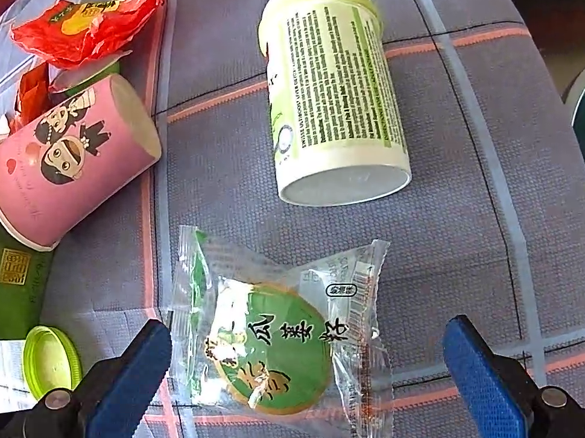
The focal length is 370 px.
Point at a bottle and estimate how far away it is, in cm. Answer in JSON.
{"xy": [334, 93], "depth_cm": 11.8}
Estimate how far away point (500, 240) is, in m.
0.14
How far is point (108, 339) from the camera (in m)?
0.18
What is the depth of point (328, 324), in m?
0.12
